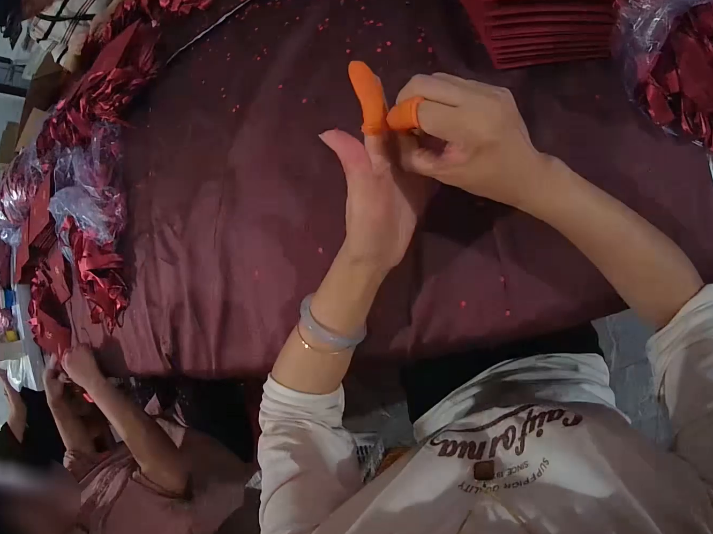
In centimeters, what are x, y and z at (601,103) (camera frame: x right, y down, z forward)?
(25.5, -17.0, 23.8)

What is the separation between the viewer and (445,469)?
23.7 cm

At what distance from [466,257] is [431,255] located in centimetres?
3.4

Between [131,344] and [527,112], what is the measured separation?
701 millimetres

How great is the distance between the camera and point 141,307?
1.546 ft

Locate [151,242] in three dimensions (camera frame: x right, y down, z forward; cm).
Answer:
(-33.4, -4.0, 46.0)

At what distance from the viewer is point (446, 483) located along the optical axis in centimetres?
22.6

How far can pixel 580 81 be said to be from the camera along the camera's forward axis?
245mm

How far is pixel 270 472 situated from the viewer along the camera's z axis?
0.849 feet

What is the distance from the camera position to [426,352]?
0.321 meters

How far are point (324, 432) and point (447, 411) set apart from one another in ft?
0.797

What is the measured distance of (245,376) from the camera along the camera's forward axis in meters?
0.406

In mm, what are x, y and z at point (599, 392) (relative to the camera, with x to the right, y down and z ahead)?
(330, 170, 331)

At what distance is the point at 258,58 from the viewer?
371 millimetres

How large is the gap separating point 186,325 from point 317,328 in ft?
0.838

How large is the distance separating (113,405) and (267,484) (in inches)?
18.72

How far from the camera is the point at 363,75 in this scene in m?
0.203
